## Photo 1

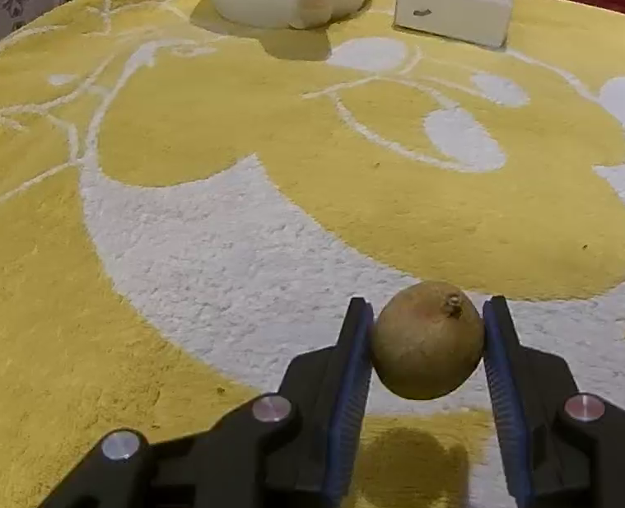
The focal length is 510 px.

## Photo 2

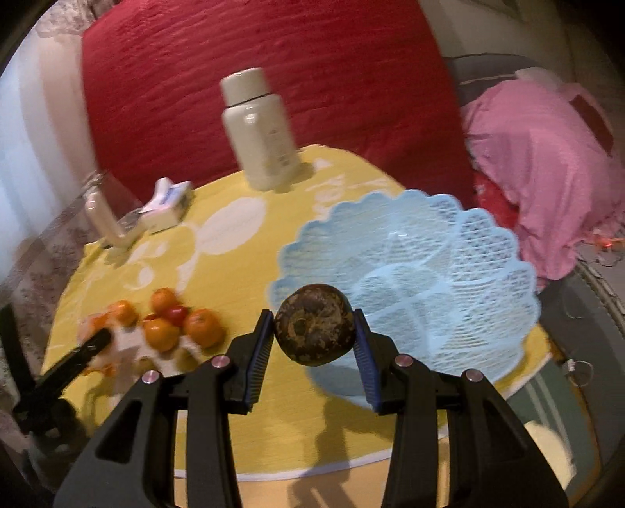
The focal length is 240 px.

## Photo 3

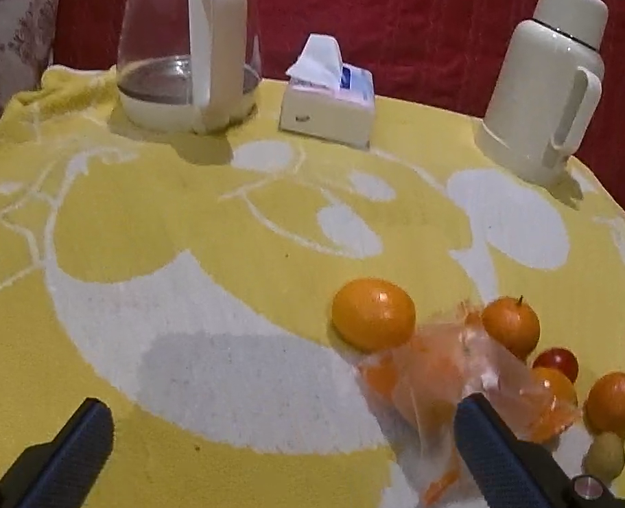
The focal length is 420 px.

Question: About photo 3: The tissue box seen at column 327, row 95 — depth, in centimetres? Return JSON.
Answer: {"result_cm": 40}

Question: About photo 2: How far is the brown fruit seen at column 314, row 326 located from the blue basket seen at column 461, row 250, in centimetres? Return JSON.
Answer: {"result_cm": 19}

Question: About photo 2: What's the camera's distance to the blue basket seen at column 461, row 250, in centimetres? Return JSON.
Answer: {"result_cm": 21}

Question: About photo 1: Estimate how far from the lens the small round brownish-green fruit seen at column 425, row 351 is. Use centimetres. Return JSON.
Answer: {"result_cm": 11}

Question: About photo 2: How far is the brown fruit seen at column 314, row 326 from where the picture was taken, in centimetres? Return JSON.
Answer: {"result_cm": 10}

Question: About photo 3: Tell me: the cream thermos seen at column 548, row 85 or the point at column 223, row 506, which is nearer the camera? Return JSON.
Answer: {"result": "point at column 223, row 506"}

